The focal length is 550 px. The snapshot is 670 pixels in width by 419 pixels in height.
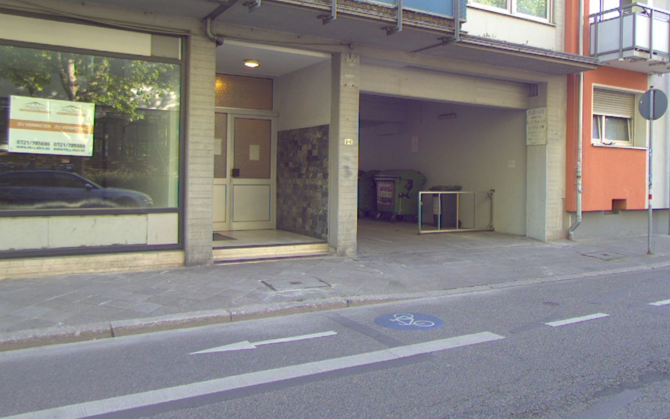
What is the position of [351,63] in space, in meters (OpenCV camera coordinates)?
(0.28, -2.42, 9.42)

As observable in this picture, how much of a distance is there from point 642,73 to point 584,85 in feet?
7.23

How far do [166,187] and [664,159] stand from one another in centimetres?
1234

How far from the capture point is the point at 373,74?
1032cm

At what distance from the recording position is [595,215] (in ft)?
43.0

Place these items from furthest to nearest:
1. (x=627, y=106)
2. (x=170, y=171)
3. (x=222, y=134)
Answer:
(x=627, y=106) → (x=222, y=134) → (x=170, y=171)

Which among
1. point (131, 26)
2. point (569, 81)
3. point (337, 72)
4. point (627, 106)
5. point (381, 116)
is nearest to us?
point (131, 26)

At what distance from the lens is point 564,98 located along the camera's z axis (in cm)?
1221

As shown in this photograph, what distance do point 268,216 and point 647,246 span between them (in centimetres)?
767

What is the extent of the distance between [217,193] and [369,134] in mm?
8263

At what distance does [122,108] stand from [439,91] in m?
7.15

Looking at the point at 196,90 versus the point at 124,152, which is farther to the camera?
the point at 124,152

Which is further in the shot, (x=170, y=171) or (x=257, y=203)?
(x=257, y=203)

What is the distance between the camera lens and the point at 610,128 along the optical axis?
13.8 meters

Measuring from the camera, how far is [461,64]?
1069cm

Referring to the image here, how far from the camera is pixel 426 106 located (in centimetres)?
1558

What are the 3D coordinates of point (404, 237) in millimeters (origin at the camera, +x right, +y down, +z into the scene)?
(1387, 540, 11161)

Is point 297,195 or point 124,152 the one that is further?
point 124,152

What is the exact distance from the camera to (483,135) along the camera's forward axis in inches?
542

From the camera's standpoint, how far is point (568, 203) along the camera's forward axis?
12.3 m

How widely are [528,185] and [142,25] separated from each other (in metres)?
8.75

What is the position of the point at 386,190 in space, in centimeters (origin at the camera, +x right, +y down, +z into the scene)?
(144, -53, 1555)

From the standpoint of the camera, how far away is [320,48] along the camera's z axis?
9.35 m
